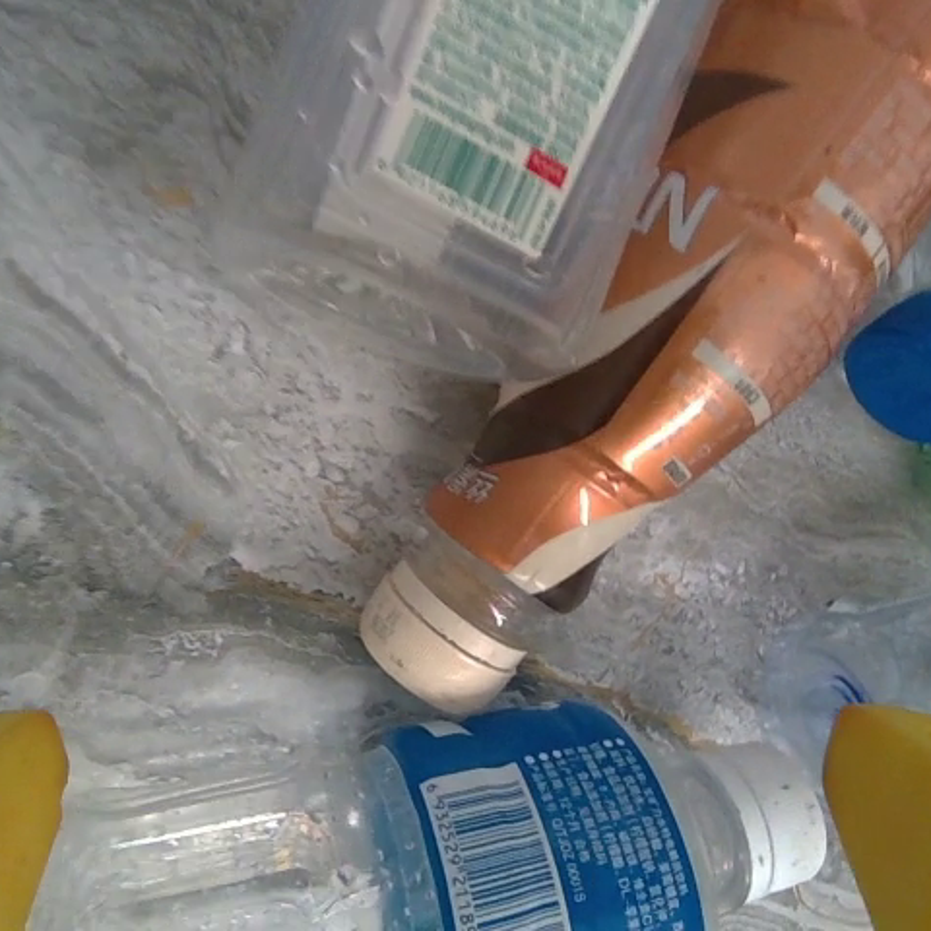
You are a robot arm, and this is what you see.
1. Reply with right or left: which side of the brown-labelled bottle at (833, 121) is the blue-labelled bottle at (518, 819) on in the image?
Left.
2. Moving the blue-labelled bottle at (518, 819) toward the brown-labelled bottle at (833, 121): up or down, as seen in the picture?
Up.
